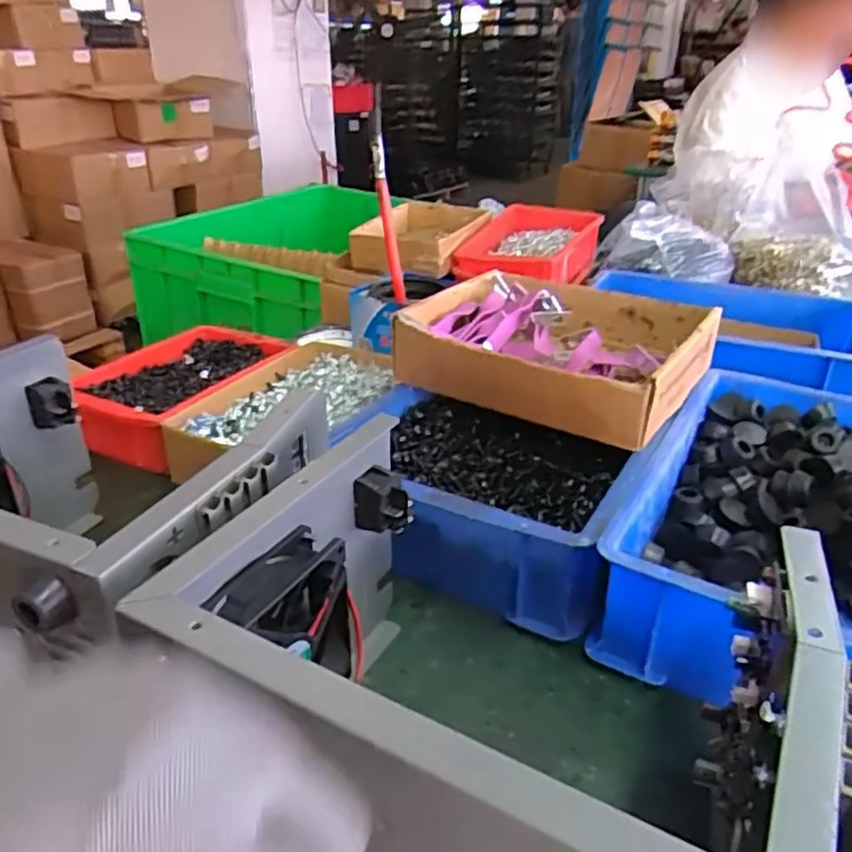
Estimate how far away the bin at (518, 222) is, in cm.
93.6
